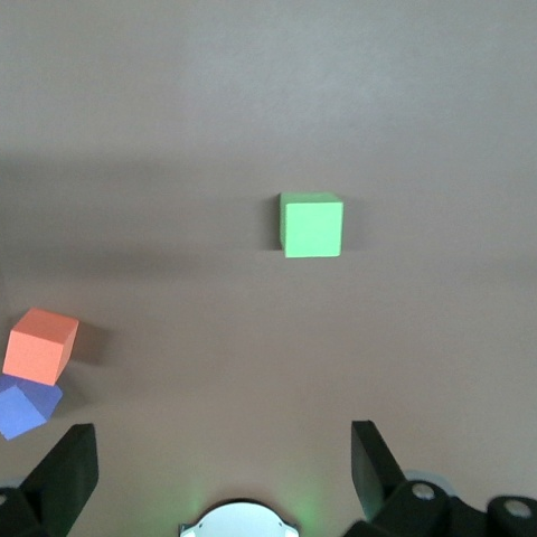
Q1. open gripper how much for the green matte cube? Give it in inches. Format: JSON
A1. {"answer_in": 2.6}

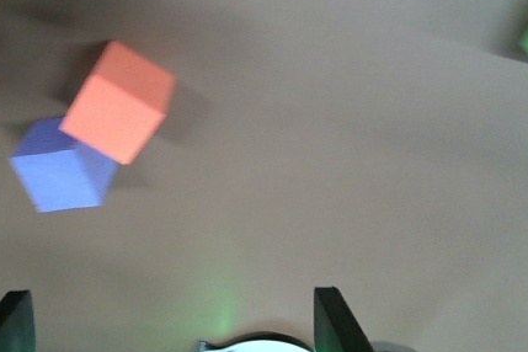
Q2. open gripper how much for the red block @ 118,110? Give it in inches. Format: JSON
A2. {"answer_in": 2.5}

